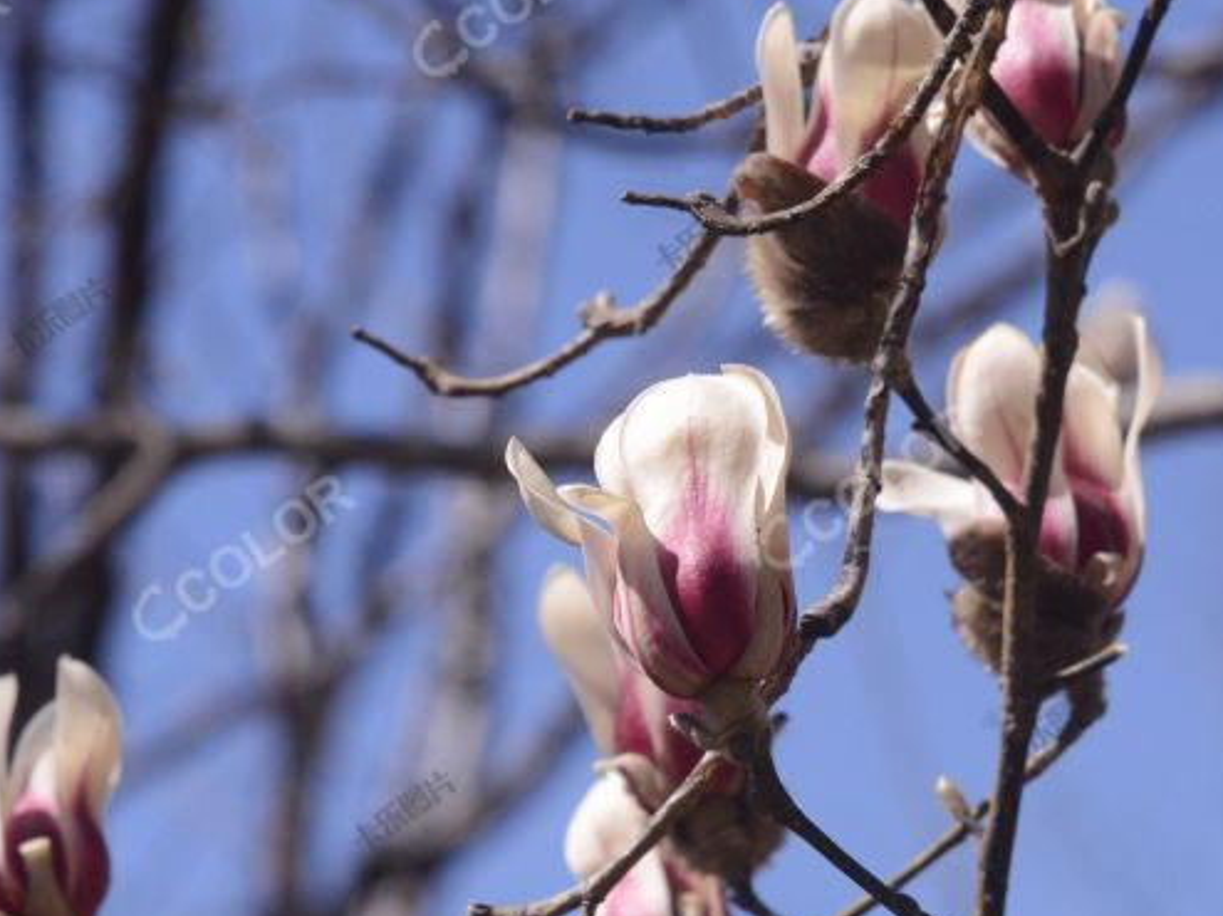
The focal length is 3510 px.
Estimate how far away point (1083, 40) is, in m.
0.690
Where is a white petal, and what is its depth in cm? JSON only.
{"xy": [1137, 424], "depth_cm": 67.9}
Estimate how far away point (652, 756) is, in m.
0.713
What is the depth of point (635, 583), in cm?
62.5
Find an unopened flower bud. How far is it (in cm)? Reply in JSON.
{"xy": [1073, 498], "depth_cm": 69.6}
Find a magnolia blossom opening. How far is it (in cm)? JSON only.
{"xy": [687, 531], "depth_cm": 62.4}
